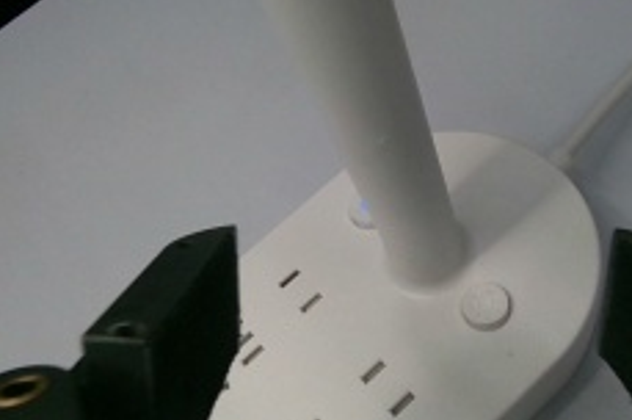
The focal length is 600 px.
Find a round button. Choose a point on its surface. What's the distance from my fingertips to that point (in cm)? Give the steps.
Where the fingertips would meet: pixel (408, 255), depth ≈ 11.2 cm
Round button: pixel (484, 305), depth ≈ 17.1 cm
Forward = object depth − fingertip depth = 17.1 − 11.2 = 5.9 cm
Right of the fingertips ≈ 2.6 cm
Down from the fingertips ≈ 1.8 cm
Total distance = √(forward² + right² + down²) = √(5.9² + 2.6² + 1.8²) = 6.7 cm
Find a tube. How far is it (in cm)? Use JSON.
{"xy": [343, 42], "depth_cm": 10.8}
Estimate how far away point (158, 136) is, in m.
0.300
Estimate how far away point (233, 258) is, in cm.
9.8
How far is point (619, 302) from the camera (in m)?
0.101
